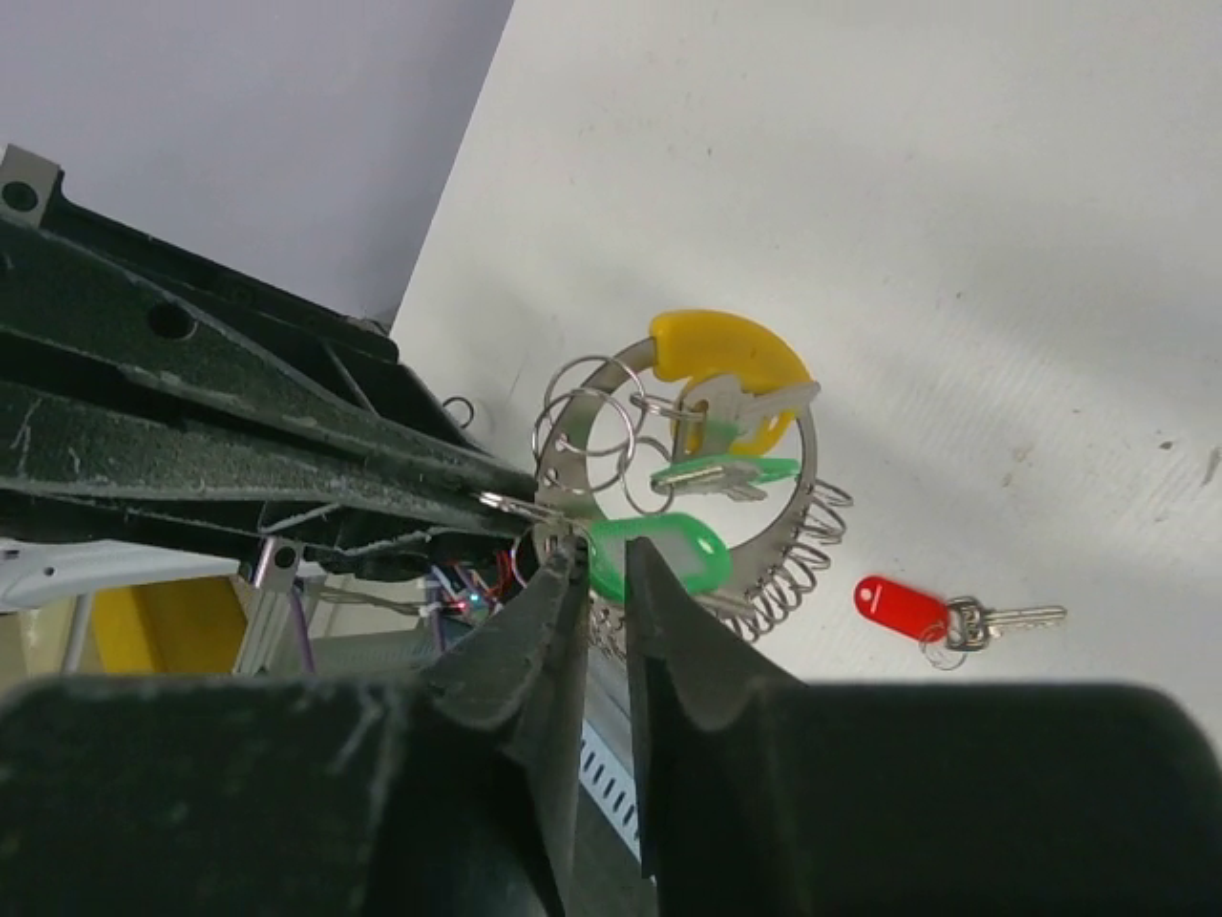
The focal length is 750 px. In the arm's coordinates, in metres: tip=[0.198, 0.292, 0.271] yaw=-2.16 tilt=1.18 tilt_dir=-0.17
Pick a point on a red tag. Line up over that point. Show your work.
Red tag: at (913, 612)
Going straight down, the gripper lands at: (1006, 555)
Gap right in the picture ≈ -0.041 m
Gap up in the picture ≈ -0.026 m
Picture right, in the arm's axes = (cos(yaw), sin(yaw)) = (cos(-2.16), sin(-2.16)) = (-0.556, -0.831)
Picture up, in the arm's axes = (-sin(yaw), cos(yaw)) = (0.831, -0.556)
Move = gap right × picture right + gap up × picture up = -0.041 × (-0.556, -0.831) + (-0.026) × (0.831, -0.556) = (0.001, 0.049) m
New position = tip + move = (0.198, 0.292) + (0.001, 0.049) = (0.199, 0.341) m
Distance to move = √(0.001² + 0.049²) = 0.049 m
Lined up to begin with (within 0.02 m)? 0.049 ≥ 0.02, so no
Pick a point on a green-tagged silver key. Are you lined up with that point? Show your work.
Green-tagged silver key: at (736, 476)
Going straight down, the gripper lands at: (1006, 555)
Gap right in the picture ≈ -0.001 m
Gap up in the picture ≈ 0.019 m
Picture right, in the arm's axes = (cos(yaw), sin(yaw)) = (cos(-2.16), sin(-2.16)) = (-0.556, -0.831)
Picture up, in the arm's axes = (-sin(yaw), cos(yaw)) = (0.831, -0.556)
Move = gap right × picture right + gap up × picture up = -0.001 × (-0.556, -0.831) + 0.019 × (0.831, -0.556) = (0.016, -0.010) m
New position = tip + move = (0.198, 0.292) + (0.016, -0.010) = (0.214, 0.282) m
Distance to move = √(0.016² + (-0.010)²) = 0.019 m
Lined up (within 0.02 m)? 0.019 < 0.02, so yes
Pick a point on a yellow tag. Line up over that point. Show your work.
Yellow tag: at (701, 342)
Going straight down, the gripper lands at: (1006, 555)
Gap right in the picture ≈ -0.001 m
Gap up in the picture ≈ 0.051 m
Picture right, in the arm's axes = (cos(yaw), sin(yaw)) = (cos(-2.16), sin(-2.16)) = (-0.556, -0.831)
Picture up, in the arm's axes = (-sin(yaw), cos(yaw)) = (0.831, -0.556)
Move = gap right × picture right + gap up × picture up = -0.001 × (-0.556, -0.831) + 0.051 × (0.831, -0.556) = (0.043, -0.028) m
New position = tip + move = (0.198, 0.292) + (0.043, -0.028) = (0.241, 0.264) m
Distance to move = √(0.043² + (-0.028)²) = 0.051 m
Lined up to begin with (within 0.02 m)? 0.051 ≥ 0.02, so no
